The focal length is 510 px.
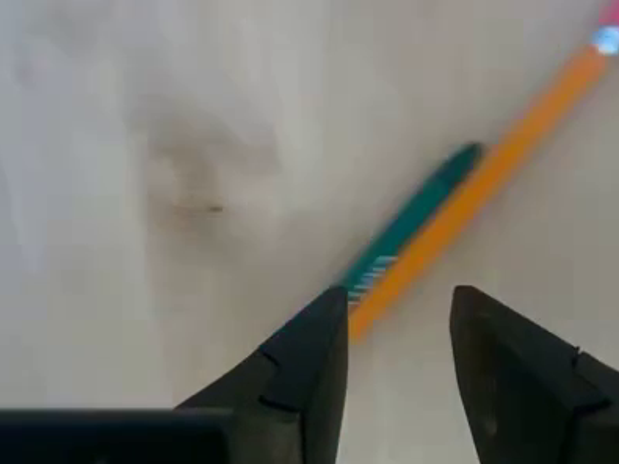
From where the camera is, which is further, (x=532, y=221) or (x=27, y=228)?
(x=27, y=228)

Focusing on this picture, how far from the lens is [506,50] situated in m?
0.133

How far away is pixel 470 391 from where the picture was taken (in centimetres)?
8.8

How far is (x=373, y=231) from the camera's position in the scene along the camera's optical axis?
14.7cm

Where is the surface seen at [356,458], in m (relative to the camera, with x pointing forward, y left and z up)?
(0.155, -0.015, -0.070)

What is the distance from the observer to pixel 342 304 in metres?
0.096

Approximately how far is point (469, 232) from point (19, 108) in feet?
0.478

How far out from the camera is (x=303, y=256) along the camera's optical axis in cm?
15.2

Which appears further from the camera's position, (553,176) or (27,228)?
(27,228)

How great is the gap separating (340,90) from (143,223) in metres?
0.074

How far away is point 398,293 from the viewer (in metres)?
0.145

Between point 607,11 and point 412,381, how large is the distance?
0.115 m

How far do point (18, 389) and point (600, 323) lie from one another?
18.8cm

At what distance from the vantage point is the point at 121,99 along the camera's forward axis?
6.31 inches

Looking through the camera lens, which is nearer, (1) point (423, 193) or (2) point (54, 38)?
(1) point (423, 193)

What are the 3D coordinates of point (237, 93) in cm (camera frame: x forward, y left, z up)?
(15.2, 2.1, 4.1)

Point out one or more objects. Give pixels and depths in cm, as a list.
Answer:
- single pencil (521, 130): 13.3 cm

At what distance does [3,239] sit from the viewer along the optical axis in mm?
175
